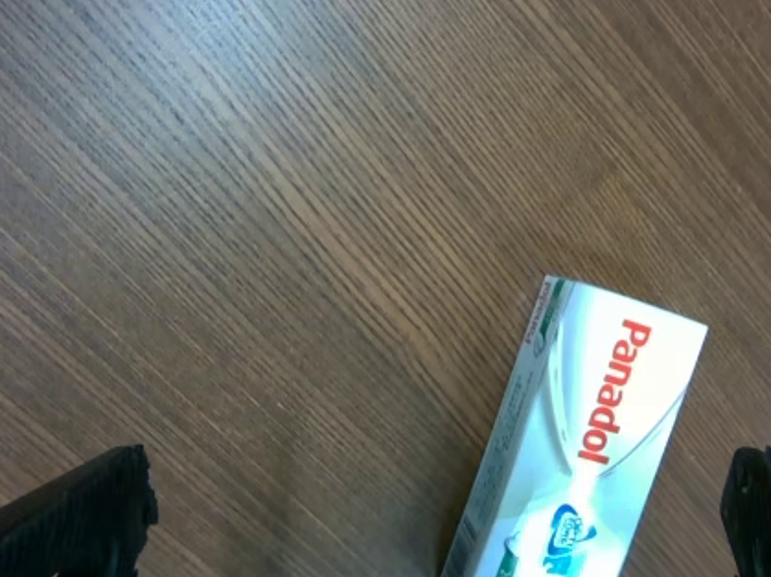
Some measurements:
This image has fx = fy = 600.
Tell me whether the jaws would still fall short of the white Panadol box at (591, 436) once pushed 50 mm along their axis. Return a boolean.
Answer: True
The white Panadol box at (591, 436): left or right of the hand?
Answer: Pretty sure it's right.
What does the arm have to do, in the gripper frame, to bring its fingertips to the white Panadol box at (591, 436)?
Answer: It's 49 mm to the right, 60 mm down and 77 mm forward.
